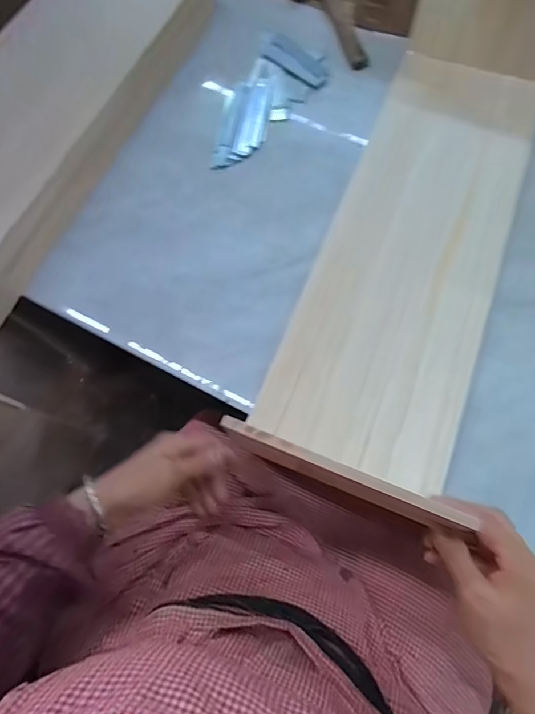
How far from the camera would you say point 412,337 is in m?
0.46

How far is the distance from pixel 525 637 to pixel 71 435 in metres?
1.14

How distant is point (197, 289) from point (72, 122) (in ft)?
0.93

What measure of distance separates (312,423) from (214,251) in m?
0.24

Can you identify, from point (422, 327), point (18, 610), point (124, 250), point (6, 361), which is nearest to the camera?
point (18, 610)

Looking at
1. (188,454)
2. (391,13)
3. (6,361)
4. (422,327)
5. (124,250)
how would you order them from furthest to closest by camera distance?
(6,361), (391,13), (124,250), (422,327), (188,454)

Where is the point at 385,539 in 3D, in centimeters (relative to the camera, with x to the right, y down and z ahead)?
(14.3, 22.1, 53.6)

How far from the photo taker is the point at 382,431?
433 millimetres

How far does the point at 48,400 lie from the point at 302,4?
1.02 meters

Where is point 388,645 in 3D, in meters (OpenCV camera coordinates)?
(0.120, 0.286, 0.442)

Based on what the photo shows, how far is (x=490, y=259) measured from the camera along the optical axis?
0.48 m

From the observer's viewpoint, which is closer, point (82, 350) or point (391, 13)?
point (391, 13)

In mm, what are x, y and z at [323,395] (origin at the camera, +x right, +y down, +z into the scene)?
(58, 39, 449)

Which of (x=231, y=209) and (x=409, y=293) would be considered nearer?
(x=409, y=293)

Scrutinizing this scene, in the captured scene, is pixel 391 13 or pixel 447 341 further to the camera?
pixel 391 13

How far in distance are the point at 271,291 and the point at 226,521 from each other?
10.85 inches

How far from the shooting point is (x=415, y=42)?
0.57m

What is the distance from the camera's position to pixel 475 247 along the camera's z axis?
494 mm

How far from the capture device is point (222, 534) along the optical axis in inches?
20.15

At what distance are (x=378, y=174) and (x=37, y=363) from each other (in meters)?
0.92

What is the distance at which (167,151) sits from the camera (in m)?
0.56

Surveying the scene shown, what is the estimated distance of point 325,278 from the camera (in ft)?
1.60

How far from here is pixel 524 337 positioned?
0.47 m
